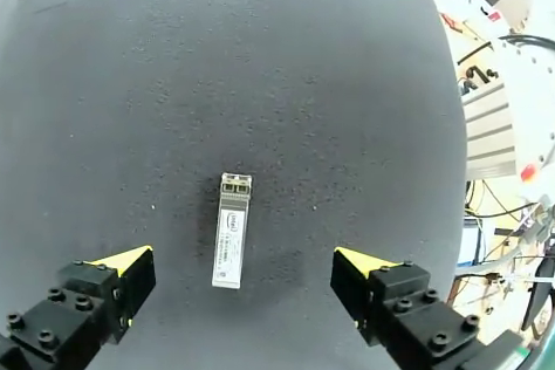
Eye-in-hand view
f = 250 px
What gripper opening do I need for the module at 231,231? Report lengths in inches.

Around 0.5 in.

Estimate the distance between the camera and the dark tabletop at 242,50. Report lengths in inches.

Around 5.1 in.

